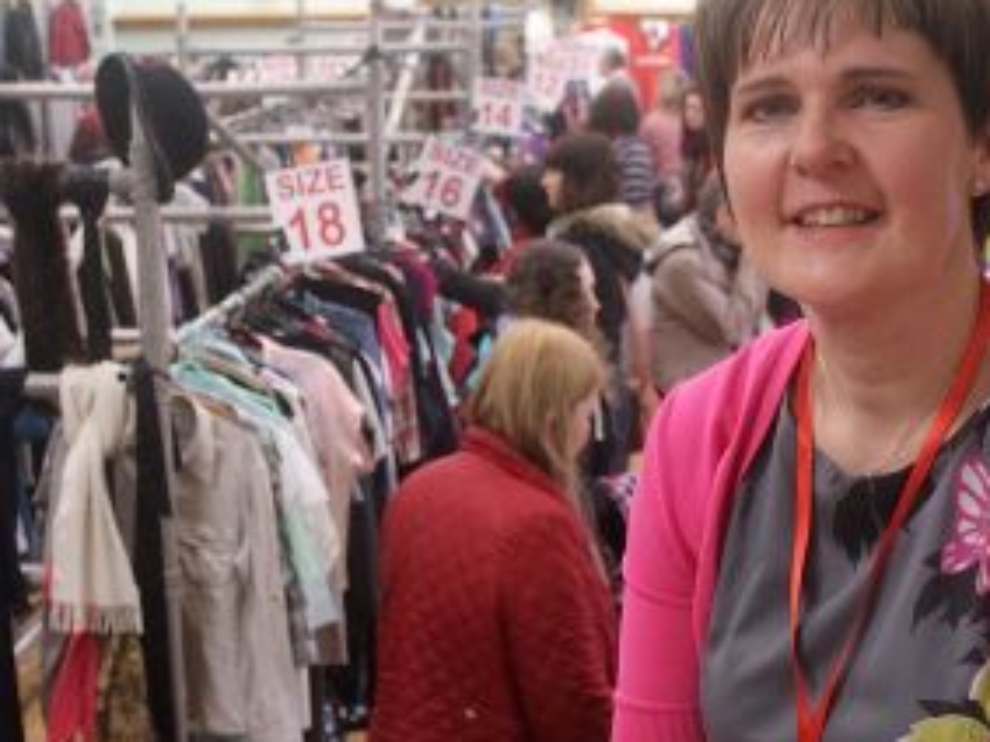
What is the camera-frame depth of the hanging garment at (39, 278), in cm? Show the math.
Edges: (27, 160), (50, 372)
True span across the line of sight ~ 34.6 cm
Span in pixels = sqrt((50 - 27)**2 + (372 - 160)**2) = 213 px
Focal length ~ 1790 px
Depth = focal length * true span / span in pixels = 1790 * 34.6 / 213 = 290.8 cm
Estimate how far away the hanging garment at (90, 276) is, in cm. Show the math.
Edges: (86, 167), (90, 362)
True span across the line of sight ~ 31.8 cm
Span in pixels = sqrt((90 - 86)**2 + (362 - 167)**2) = 195 px
Depth = focal length * true span / span in pixels = 1790 * 31.8 / 195 = 291.9 cm
